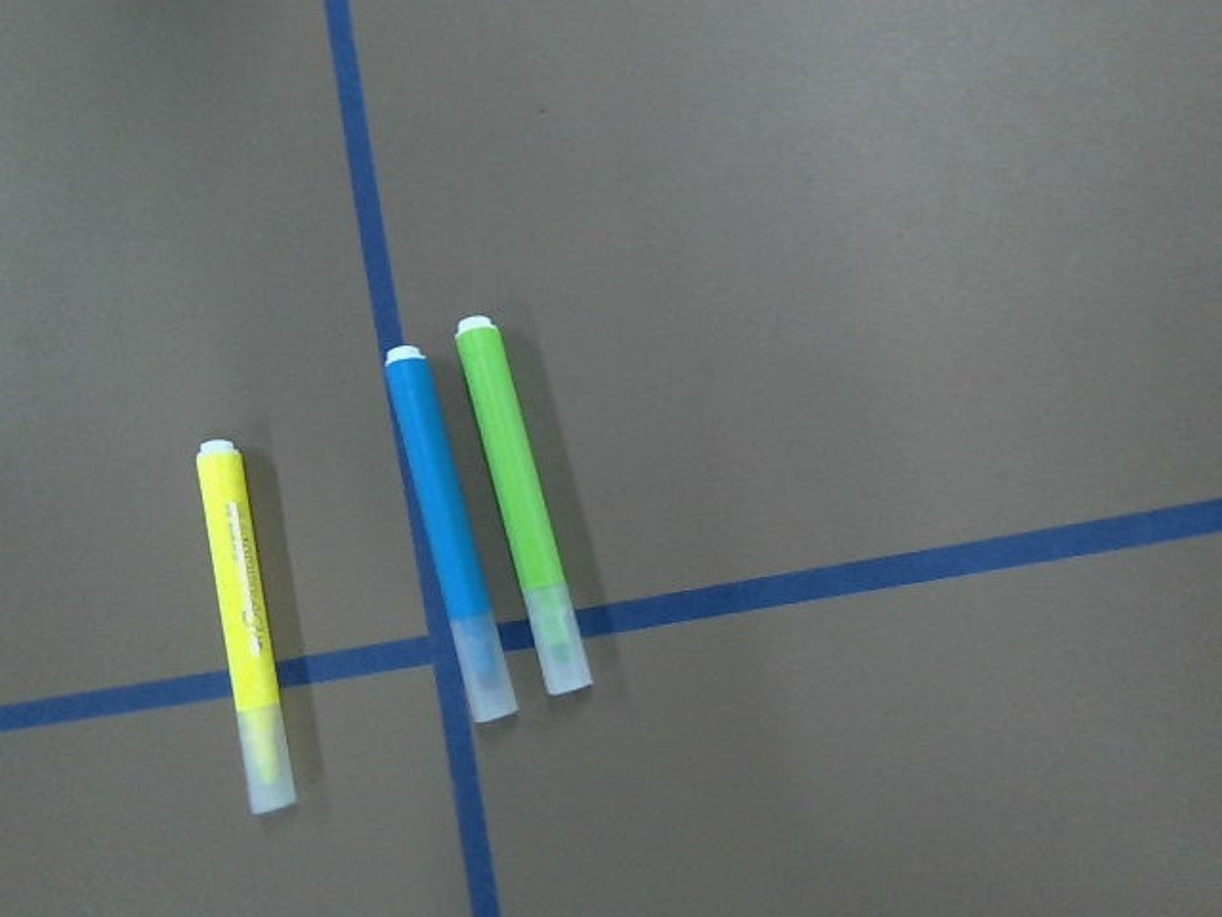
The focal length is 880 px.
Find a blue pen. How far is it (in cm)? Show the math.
Location: (409, 377)
Edges: (401, 346), (496, 716)
Size in the image = √((496 - 401)² + (716 - 346)²) = 382 px
Actual size ≈ 13.2 cm
Distance = focal length × actual size / size in the image = 880 × 13.2 / 382 = 30.4 cm
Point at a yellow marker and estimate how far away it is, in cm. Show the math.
Location: (218, 463)
Edges: (216, 439), (274, 809)
Size in the image = √((274 - 216)² + (809 - 439)²) = 375 px
Actual size ≈ 13.3 cm
Distance = focal length × actual size / size in the image = 880 × 13.3 / 375 = 31.2 cm
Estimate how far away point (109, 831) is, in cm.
32.8
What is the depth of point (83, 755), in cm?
33.3
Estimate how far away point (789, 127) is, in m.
0.31
